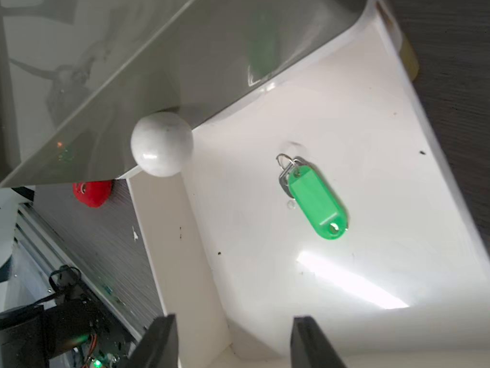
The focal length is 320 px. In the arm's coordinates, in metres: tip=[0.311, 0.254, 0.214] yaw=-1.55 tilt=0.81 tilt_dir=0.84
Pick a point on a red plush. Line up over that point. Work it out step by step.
Red plush: at (92, 192)
Spot straight below the gripper: (370, 247)
Offset right in the picture ≈ -0.389 m
Offset up in the picture ≈ 0.008 m
Picture right, in the arm's axes = (cos(yaw), sin(yaw)) = (cos(-1.55), sin(-1.55)) = (0.021, -1.000)
Picture up, in the arm's axes = (-sin(yaw), cos(yaw)) = (1.000, 0.021)
Move = offset right × picture right + offset up × picture up = -0.389 × (0.021, -1.000) + 0.008 × (1.000, 0.021) = (0.000, 0.389) m
Goal = tip + move = (0.311, 0.254) + (0.000, 0.389) = (0.311, 0.643) m
Length of the move = √(0.000² + 0.389²) = 0.389 m
Lined up before the move (within 0.02 m)? 0.389 ≥ 0.02, so no
